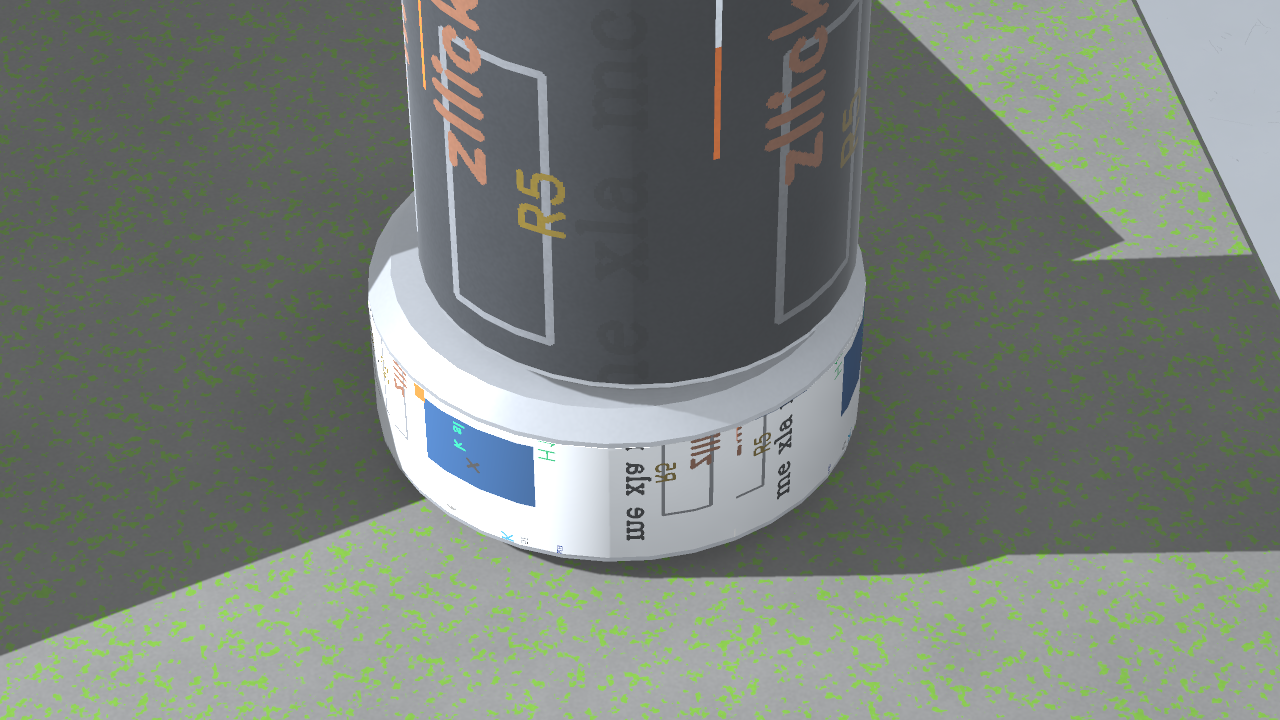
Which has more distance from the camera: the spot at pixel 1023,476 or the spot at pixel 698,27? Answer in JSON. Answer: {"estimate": "spot at pixel 1023,476"}
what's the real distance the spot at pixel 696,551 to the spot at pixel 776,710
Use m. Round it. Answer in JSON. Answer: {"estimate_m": 0.03}
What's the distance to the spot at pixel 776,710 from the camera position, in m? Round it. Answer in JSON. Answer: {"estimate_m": 0.49}
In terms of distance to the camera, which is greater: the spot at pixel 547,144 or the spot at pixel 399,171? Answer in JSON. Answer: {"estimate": "spot at pixel 399,171"}
